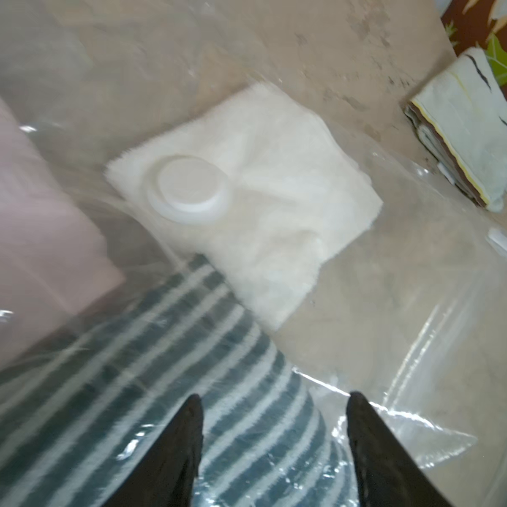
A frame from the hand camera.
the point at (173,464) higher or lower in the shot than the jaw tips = Lower
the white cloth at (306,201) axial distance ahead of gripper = 15.9 centimeters
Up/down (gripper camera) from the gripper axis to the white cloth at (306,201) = Up
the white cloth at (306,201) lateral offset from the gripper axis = Right by 2.1 centimeters
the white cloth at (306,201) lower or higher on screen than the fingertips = Higher
